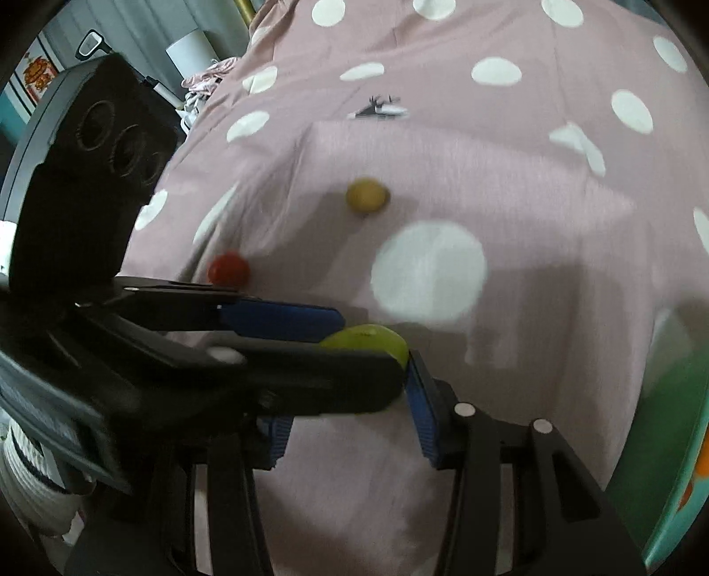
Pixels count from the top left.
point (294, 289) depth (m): 0.175
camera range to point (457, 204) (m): 0.167
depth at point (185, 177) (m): 0.300
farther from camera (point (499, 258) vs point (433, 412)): point (499, 258)
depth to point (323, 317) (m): 0.131
